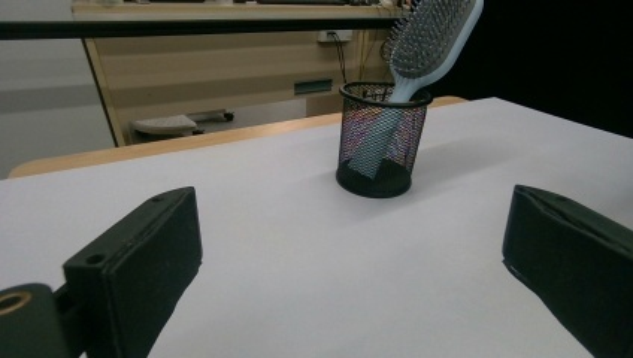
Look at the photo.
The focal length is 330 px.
* **measured depth of the surface at x=200, y=143:** 47 centimetres
* **the surface at x=499, y=72 depth value:** 110 centimetres
* **straight-line distance the surface at x=200, y=143 to the surface at x=202, y=70:** 100 centimetres
* **the surface at x=417, y=93 camera depth:** 33 centimetres
* **the surface at x=330, y=133 depth:** 48 centimetres
* **sensor-to-surface at x=38, y=157 distance:** 116 centimetres
